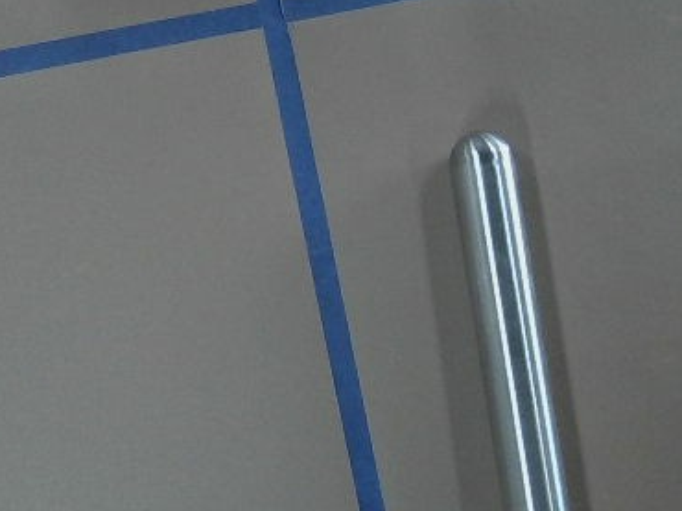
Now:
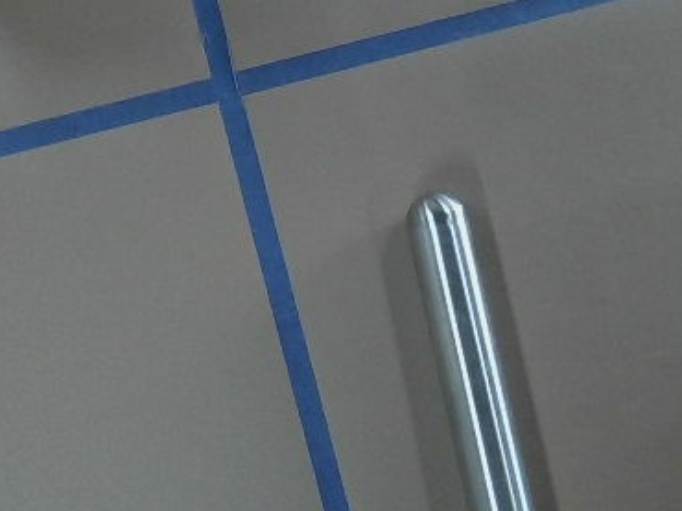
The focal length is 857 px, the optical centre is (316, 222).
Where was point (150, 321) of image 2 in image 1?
[181, 248]
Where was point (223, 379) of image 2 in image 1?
[253, 311]
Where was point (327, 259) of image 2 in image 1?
[365, 195]
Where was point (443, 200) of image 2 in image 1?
[489, 139]
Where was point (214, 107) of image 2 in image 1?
[259, 33]
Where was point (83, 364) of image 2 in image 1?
[111, 288]
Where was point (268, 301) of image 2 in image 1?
[302, 235]
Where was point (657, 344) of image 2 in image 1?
out of view
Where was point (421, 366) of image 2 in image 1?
[454, 309]
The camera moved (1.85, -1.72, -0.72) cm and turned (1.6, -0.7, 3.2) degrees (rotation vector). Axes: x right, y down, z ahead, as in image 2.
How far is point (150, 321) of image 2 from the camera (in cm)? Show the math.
Same point in image 1: (181, 248)
Lens distortion: small
With the camera's turn undone = (181, 248) rotated by (-1.6, 0.7, -3.2) degrees = (194, 279)
Parallax in x = 194 - 150 = 44 px
Pixels from centre = 194 - 316 = -122 px
Depth = (focal length * move right - pixels from centre * move ahead) / parallax = (857 * 1.85 - (-122) * (-0.72)) / 44 = (1585.45 - 87.84) / 44 = 1497.61 / 44 = 34.0 cm
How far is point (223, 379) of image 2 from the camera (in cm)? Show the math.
Same point in image 1: (253, 311)
Lens distortion: small
With the camera's turn undone = (253, 311) rotated by (-1.6, 0.7, -3.2) degrees = (269, 338)
Parallax in x = 269 - 223 = 46 px
Pixels from centre = 269 - 316 = -47 px
Depth = (focal length * move right - pixels from centre * move ahead) / parallax = (857 * 1.85 - (-47) * (-0.72)) / 46 = (1585.45 - 33.84) / 46 = 1551.61 / 46 = 33.7 cm
